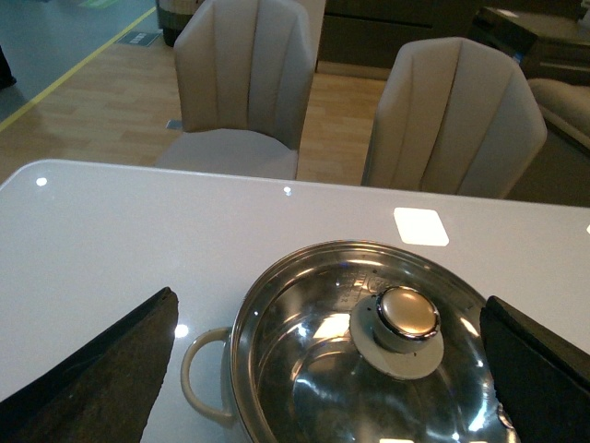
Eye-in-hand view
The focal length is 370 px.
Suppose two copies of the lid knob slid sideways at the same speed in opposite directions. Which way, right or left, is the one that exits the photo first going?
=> right
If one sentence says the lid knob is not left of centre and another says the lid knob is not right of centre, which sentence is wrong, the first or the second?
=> the second
